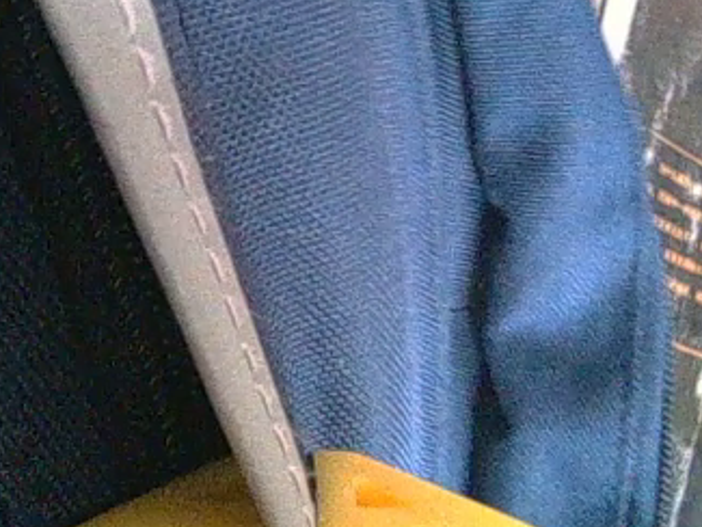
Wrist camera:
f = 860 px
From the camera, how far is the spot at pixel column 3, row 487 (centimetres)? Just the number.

8.5

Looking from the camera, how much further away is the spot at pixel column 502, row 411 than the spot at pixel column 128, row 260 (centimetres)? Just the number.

6.1

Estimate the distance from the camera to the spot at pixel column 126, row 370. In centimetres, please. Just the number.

9.0

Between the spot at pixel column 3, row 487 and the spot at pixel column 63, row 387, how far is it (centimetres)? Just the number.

1.1

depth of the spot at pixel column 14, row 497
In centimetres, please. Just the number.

8.5

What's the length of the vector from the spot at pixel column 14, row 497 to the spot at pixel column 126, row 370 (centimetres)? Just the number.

1.6

